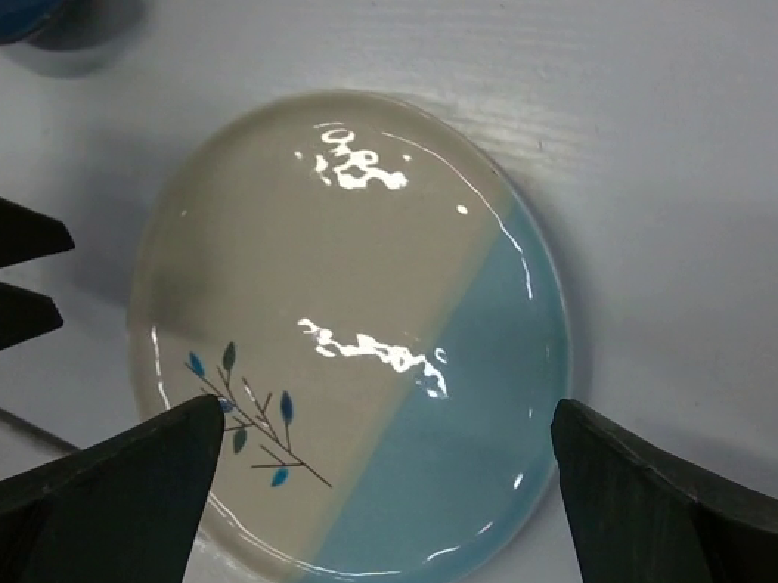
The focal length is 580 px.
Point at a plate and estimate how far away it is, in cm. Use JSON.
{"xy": [346, 279], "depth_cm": 23.6}
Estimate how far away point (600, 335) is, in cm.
19.9
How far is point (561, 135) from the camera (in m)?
0.198
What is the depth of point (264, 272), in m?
0.252
